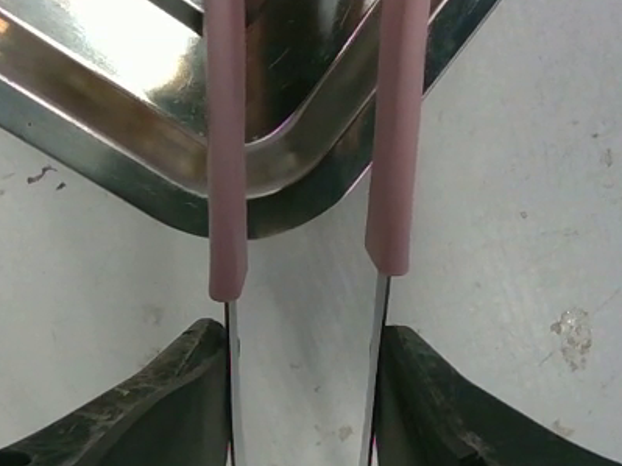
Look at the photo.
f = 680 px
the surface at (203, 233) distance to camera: 16.8 cm
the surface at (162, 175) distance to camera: 16.3 cm
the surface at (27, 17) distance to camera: 15.5 cm
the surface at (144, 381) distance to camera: 10.3 cm
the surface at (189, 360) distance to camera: 11.1 cm
